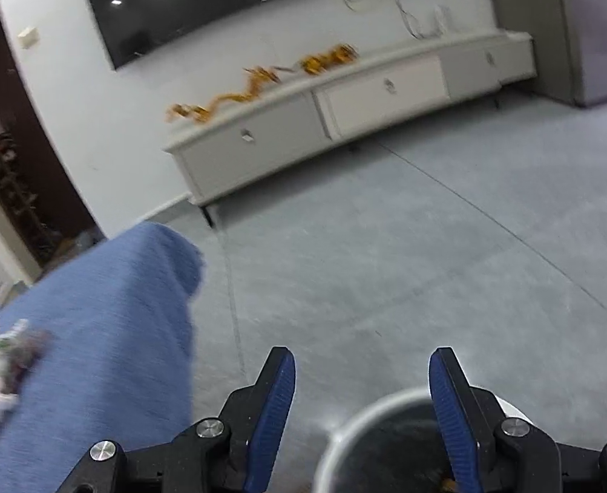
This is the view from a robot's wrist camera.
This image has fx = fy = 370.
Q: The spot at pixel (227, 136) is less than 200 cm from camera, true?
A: Yes.
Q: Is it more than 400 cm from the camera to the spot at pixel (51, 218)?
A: No.
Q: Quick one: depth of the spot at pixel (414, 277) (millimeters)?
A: Its depth is about 916 mm.
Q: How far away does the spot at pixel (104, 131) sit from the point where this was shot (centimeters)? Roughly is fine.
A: It's roughly 156 cm from the lens.
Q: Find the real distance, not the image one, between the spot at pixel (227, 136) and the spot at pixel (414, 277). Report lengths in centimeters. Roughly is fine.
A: That's roughly 95 cm.
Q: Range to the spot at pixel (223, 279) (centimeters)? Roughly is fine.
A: 124 cm from the camera.
